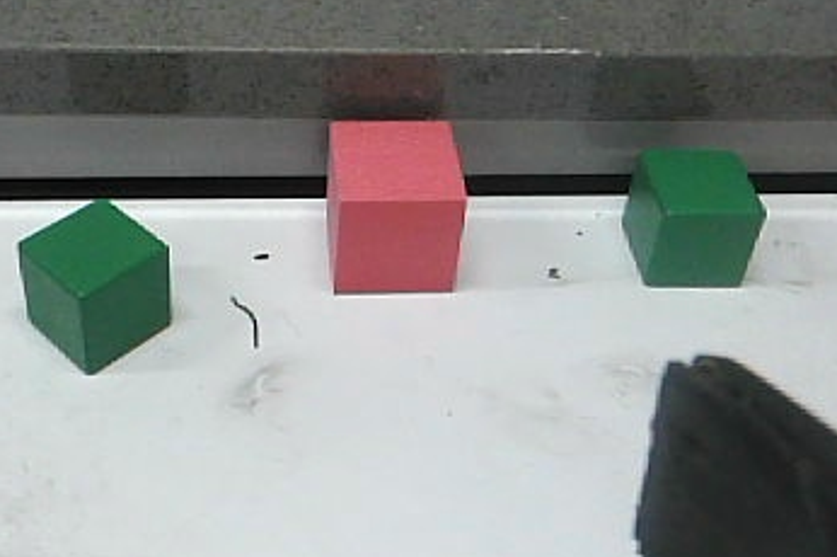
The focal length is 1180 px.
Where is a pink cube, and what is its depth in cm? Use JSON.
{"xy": [395, 173], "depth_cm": 55.3}
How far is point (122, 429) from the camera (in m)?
0.506
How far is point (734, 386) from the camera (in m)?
0.100
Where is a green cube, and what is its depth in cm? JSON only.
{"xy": [93, 270], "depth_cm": 51.2}
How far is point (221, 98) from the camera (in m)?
0.589
